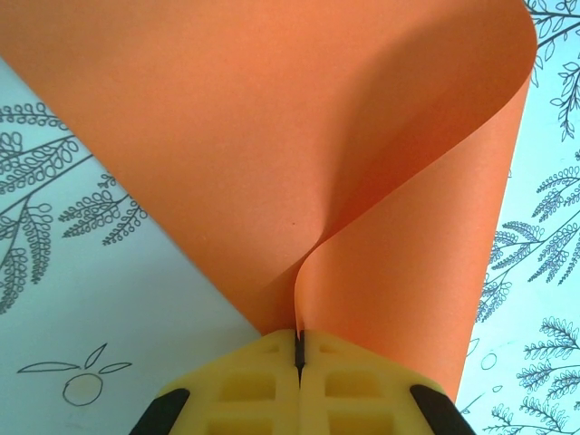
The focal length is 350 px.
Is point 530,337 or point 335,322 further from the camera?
point 530,337

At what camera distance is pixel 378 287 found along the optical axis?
93mm

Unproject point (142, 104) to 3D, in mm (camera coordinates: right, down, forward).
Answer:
(-33, -25, 76)

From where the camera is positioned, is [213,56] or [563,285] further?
[563,285]

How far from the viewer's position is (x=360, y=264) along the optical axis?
92 mm

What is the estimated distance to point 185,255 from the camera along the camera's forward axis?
8.4cm

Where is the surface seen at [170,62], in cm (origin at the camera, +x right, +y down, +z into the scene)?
(-2.7, -3.4, 7.6)

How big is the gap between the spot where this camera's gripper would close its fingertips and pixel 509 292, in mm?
73

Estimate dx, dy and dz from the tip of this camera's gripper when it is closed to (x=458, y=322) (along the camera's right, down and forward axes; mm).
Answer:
(45, -5, 7)

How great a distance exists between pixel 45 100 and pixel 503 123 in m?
0.110

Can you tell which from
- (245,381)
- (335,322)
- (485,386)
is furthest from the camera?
(485,386)

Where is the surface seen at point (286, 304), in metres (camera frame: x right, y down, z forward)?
(-0.002, 0.022, 0.090)

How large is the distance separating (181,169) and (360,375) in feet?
0.191

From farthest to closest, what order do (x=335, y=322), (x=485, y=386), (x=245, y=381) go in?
1. (x=485, y=386)
2. (x=335, y=322)
3. (x=245, y=381)

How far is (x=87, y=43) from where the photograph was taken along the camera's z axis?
72 millimetres

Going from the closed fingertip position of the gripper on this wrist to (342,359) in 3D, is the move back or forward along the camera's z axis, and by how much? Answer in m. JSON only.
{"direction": "back", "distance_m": 0.020}

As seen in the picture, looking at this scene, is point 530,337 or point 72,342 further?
point 530,337

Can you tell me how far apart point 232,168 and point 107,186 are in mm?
28

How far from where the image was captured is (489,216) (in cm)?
9.9

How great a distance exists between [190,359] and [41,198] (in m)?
0.050

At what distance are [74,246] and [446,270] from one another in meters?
0.091

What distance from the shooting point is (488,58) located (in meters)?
0.093

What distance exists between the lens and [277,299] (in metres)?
0.090

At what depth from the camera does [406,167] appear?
0.298 feet

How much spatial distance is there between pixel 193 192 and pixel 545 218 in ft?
0.361

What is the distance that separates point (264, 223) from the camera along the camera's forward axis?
8.6cm

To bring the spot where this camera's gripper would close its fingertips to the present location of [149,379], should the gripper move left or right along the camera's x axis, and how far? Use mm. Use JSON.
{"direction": "left", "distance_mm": 37}
